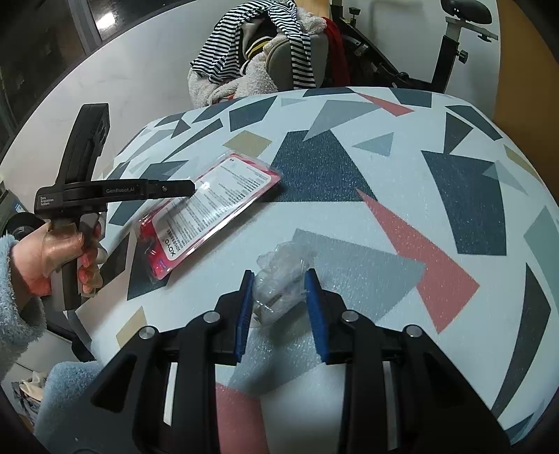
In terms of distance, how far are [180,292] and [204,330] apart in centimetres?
11.8

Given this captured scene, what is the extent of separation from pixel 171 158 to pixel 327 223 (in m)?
0.32

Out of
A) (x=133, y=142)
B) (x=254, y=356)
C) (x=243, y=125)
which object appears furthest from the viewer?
(x=133, y=142)

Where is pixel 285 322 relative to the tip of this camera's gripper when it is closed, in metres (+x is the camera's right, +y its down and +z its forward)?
(0.003, 0.030, 0.006)

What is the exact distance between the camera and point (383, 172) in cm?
19.8

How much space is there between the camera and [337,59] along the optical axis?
2.106 ft

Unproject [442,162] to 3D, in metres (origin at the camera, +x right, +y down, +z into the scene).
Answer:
(0.186, -0.070, 0.187)

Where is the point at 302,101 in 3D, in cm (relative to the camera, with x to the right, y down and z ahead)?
(4.4, -23.4, 36.4)

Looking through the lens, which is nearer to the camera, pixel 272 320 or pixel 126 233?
pixel 272 320

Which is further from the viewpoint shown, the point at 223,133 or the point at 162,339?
the point at 223,133

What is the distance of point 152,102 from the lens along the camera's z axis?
839 millimetres

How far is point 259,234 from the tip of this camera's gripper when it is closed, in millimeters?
67

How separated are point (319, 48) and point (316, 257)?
0.77 metres

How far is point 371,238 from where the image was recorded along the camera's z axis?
0.16 meters

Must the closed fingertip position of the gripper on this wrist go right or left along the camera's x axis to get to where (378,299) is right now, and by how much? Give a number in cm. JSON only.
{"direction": "right", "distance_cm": 6.5}

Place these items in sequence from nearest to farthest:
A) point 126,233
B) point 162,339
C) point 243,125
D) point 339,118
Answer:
point 162,339 < point 126,233 < point 339,118 < point 243,125

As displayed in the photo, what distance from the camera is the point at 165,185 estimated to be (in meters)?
0.20

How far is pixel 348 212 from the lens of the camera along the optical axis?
179mm

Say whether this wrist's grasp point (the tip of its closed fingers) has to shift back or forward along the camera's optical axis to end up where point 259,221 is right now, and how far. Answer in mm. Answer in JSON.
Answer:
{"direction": "forward", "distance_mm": 68}

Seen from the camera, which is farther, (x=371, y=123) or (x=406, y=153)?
(x=371, y=123)

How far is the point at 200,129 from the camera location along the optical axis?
0.40 m

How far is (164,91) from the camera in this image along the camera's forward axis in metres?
0.84

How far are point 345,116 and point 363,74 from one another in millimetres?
778

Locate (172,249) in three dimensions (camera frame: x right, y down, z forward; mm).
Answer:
(-101, 24, 184)

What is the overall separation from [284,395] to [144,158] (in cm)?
49.3

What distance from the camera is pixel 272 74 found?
518 millimetres

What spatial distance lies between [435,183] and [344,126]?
0.499ft
